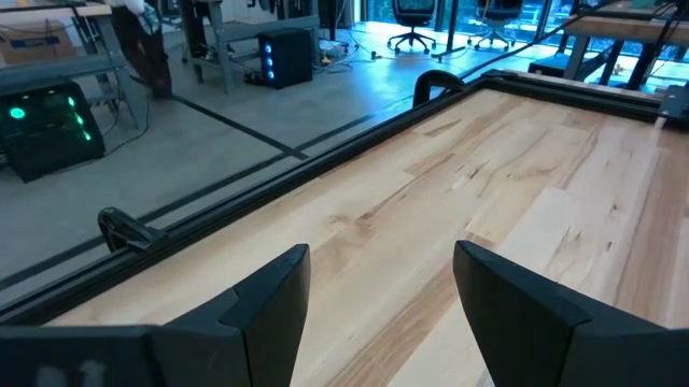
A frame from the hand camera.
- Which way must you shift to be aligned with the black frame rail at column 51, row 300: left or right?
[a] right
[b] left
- b
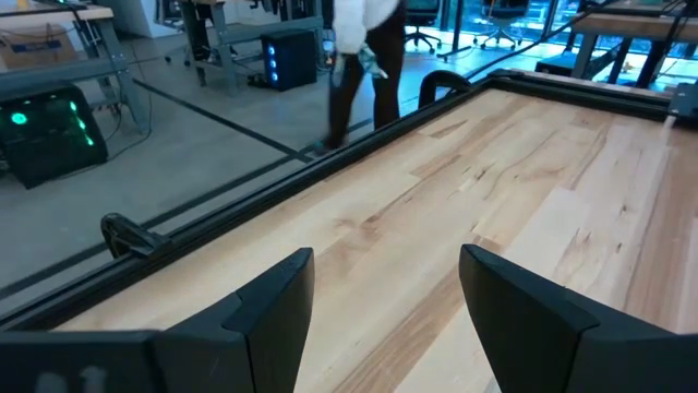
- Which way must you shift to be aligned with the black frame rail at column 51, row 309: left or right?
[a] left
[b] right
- a
